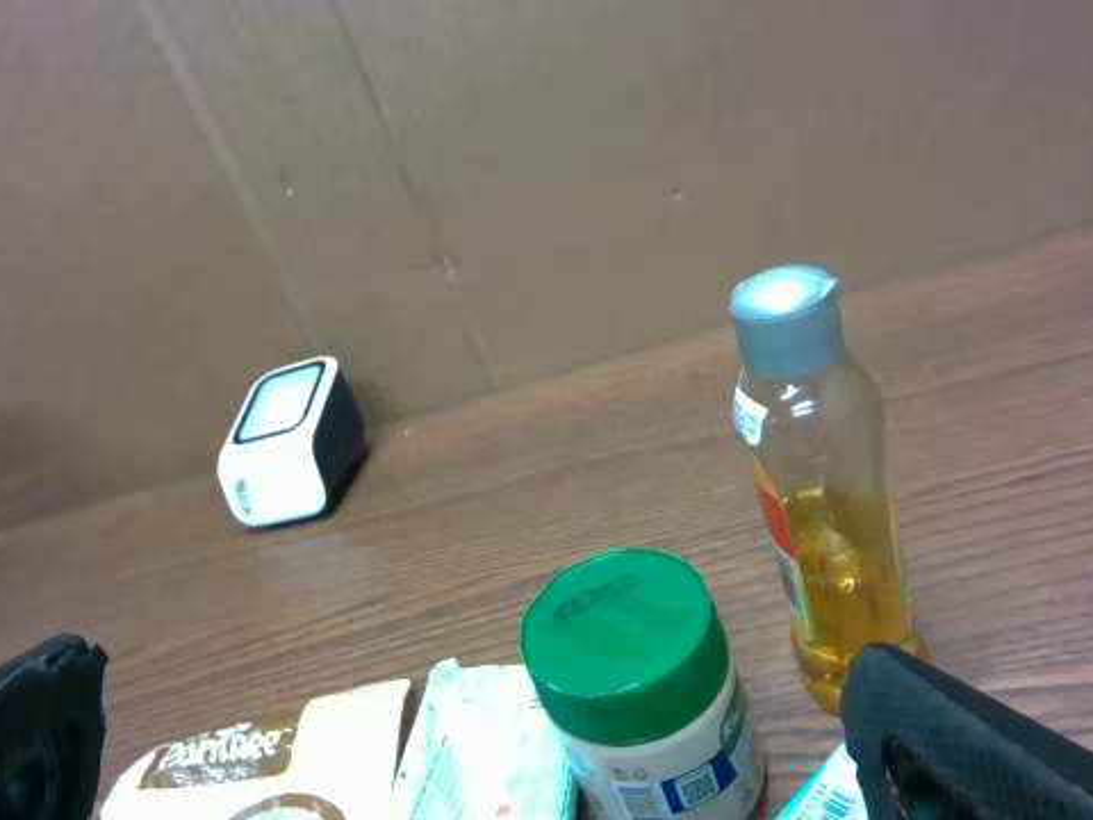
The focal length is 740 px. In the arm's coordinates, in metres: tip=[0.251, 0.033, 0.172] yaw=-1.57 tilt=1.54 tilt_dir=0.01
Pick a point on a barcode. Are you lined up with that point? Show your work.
Barcode: at (704, 786)
Spot straight below the gripper: below the picture
Error right in the picture ≈ 0.014 m
Error up in the picture ≈ 0.085 m
Picture right, in the arm's axes = (cos(yaw), sin(yaw)) = (cos(-1.57), sin(-1.57)) = (0.001, -1.000)
Picture up, in the arm's axes = (-sin(yaw), cos(yaw)) = (1.000, 0.001)
Move = error right · picture right + error up · picture up = 0.014 · (0.001, -1.000) + 0.085 · (1.000, 0.001) = (0.085, -0.014) m
New position = tip + move = (0.251, 0.033) + (0.085, -0.014) = (0.336, 0.019) m
Length of the move = √(0.085² + (-0.014)²) = 0.086 m
Lined up (within 0.02 m)? 0.086 ≥ 0.02, so no
